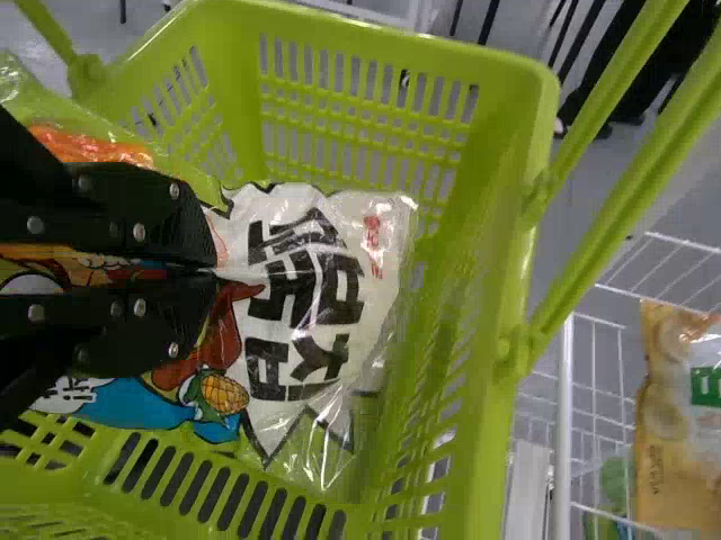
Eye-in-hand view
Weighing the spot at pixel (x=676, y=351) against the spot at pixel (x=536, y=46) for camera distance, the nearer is the spot at pixel (x=676, y=351).
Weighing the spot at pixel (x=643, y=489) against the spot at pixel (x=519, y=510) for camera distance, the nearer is the spot at pixel (x=643, y=489).
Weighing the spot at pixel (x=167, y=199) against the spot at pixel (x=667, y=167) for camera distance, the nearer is the spot at pixel (x=667, y=167).
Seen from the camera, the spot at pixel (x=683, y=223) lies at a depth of 153.3 centimeters.
